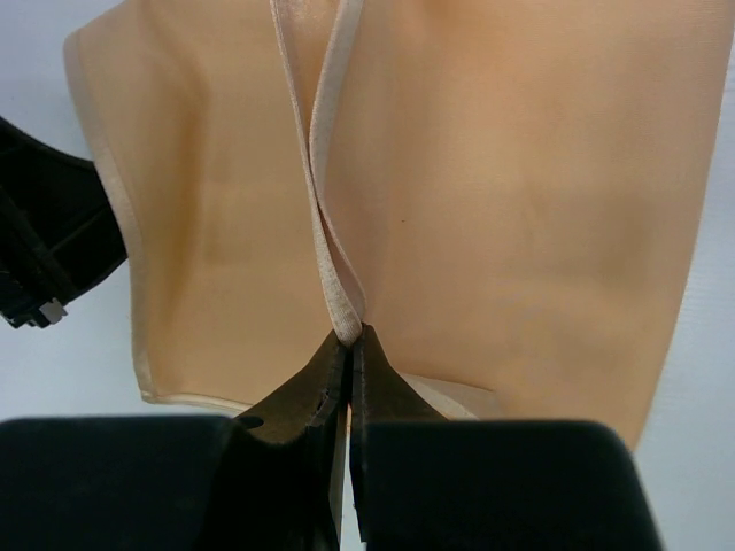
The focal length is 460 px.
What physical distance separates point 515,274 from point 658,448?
0.129 metres

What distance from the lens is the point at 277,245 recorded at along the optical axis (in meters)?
0.246

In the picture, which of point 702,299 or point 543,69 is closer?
point 543,69

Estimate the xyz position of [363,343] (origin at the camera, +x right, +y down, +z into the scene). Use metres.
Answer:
(-0.002, 0.018, 0.125)

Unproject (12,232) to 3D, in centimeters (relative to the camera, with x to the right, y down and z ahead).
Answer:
(-13.5, -1.8, 17.0)

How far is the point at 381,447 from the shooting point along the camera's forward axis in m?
0.033

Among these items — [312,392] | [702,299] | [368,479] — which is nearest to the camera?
[368,479]

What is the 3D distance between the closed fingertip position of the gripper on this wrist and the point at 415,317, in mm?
87

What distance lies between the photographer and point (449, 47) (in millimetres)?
198

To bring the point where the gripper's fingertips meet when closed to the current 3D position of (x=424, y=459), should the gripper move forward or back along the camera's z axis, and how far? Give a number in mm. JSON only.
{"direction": "back", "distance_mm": 117}

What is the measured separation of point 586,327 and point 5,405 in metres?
0.405

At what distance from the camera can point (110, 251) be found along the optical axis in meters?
0.214

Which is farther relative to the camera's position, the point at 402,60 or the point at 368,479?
the point at 402,60

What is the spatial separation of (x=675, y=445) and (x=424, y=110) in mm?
218

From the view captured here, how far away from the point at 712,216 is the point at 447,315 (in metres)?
0.126

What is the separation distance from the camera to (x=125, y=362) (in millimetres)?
302

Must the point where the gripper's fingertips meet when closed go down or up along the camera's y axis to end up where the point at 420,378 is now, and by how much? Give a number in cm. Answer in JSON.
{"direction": "down", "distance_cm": 3.3}

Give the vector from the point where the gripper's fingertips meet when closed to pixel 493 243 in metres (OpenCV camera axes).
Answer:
(0.064, -0.036, 0.067)

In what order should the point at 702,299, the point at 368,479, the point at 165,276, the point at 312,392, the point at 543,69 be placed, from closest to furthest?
1. the point at 368,479
2. the point at 312,392
3. the point at 543,69
4. the point at 702,299
5. the point at 165,276

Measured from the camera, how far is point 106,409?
1.044 feet

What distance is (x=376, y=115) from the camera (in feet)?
0.672

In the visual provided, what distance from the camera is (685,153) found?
191 millimetres

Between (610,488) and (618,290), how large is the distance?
0.208 metres

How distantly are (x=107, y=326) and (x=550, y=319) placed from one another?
0.271m

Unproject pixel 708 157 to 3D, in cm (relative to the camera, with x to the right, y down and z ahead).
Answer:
(14.4, -5.2, 19.1)

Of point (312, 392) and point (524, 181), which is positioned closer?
point (312, 392)

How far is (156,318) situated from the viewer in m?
0.267
